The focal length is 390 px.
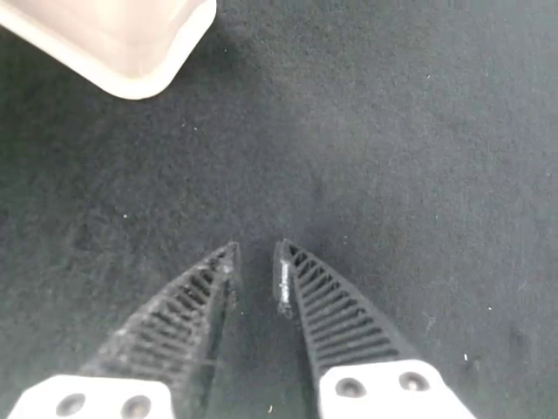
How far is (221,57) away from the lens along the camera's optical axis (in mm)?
188

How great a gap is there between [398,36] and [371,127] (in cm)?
6.4

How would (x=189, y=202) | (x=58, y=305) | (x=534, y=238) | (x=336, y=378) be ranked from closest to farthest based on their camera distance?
(x=336, y=378) → (x=58, y=305) → (x=189, y=202) → (x=534, y=238)

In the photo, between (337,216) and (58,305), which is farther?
(337,216)

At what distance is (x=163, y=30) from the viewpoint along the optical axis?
174 millimetres

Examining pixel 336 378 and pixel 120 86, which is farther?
pixel 120 86

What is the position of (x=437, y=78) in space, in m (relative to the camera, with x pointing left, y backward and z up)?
(-0.098, -0.240, 0.075)

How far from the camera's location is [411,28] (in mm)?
240

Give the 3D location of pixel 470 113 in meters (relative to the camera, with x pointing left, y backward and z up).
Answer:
(-0.121, -0.245, 0.055)

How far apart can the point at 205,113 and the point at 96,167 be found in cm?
5.2

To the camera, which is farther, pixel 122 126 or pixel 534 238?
pixel 534 238

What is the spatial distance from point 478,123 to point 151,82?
0.194m

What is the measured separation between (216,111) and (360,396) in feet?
0.458

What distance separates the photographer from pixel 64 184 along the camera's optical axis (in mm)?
152

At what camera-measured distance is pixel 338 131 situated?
0.206 m

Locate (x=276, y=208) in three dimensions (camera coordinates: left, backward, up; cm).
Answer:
(-0.1, -18.4, -0.3)

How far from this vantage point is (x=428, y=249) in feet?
0.699

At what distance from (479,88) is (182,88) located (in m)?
0.188

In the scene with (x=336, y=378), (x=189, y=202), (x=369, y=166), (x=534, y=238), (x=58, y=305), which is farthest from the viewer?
(x=534, y=238)

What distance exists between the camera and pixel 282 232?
183mm

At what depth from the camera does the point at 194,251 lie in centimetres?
16.5

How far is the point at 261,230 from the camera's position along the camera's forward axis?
17.9 cm
